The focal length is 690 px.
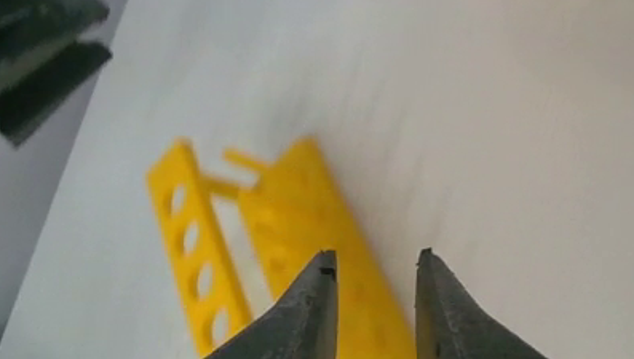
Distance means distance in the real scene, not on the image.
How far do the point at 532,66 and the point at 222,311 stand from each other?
222mm

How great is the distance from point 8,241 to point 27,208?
4.2 cm

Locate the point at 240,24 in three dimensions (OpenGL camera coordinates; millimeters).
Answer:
(-63, 132, -595)

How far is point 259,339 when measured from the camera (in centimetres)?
9.7

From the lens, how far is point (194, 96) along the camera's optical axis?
614mm

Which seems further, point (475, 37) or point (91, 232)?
point (91, 232)

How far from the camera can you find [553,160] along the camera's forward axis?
363 mm

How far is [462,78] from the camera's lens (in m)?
0.42

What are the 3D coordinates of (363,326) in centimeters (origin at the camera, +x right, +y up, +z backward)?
(2.7, -8.4, -39.3)

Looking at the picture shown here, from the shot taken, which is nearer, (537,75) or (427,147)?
(537,75)

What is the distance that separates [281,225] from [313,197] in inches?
1.13

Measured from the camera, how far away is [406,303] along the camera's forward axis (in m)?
0.40

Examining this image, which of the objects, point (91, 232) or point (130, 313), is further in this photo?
point (91, 232)

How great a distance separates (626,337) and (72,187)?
56.9 cm

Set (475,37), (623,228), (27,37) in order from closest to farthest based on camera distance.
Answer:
(623,228)
(27,37)
(475,37)

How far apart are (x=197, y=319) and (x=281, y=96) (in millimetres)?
203

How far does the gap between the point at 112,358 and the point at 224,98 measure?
23.8 centimetres

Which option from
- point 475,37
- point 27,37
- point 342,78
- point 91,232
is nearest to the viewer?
point 27,37

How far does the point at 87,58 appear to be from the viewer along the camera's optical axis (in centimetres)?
43.3

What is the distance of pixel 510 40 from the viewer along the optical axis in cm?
40.1

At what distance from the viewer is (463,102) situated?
0.41m

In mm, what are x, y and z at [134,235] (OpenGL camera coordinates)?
(-157, -49, -620)

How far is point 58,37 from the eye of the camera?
384 millimetres
